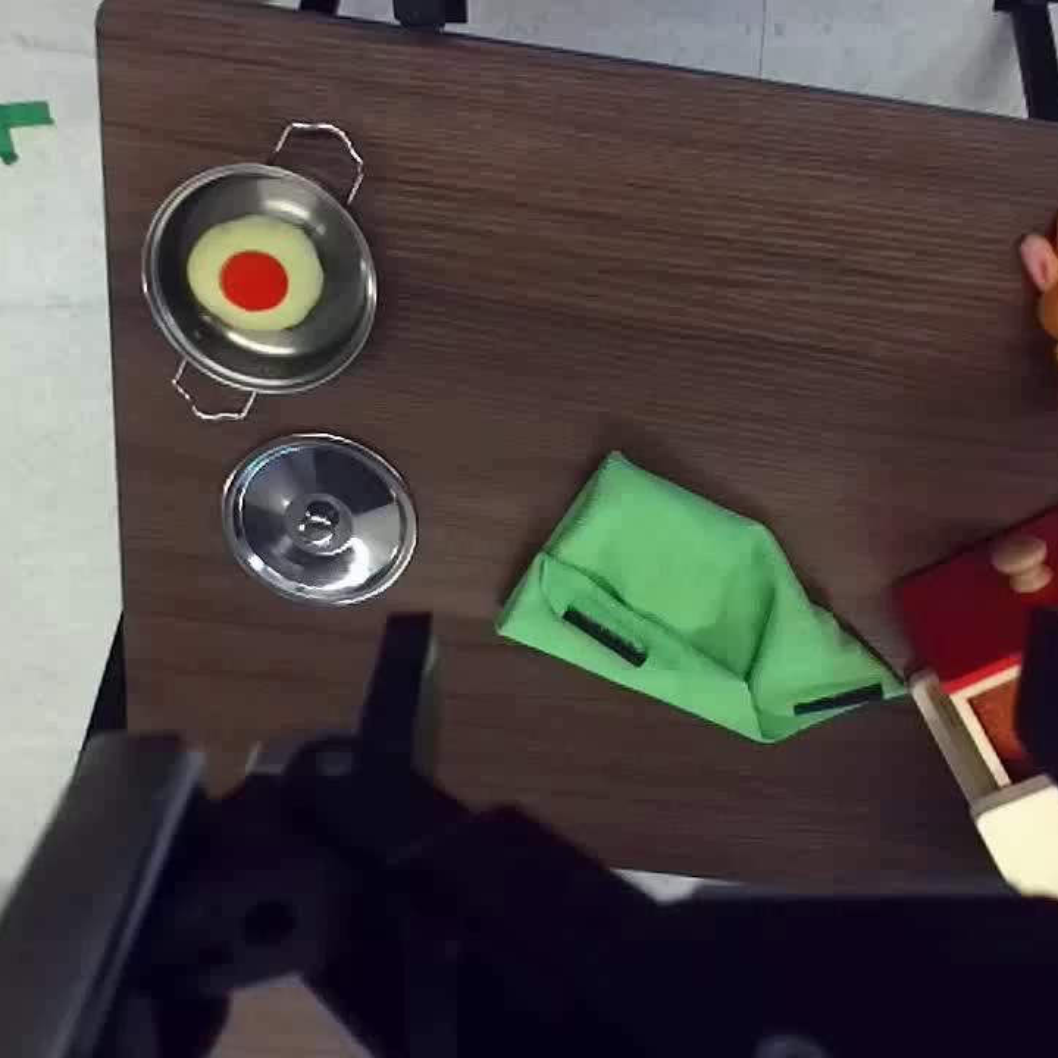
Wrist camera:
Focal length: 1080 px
From the image, the width of the silver pot located at (266, 362) is estimated at 0.098 m.
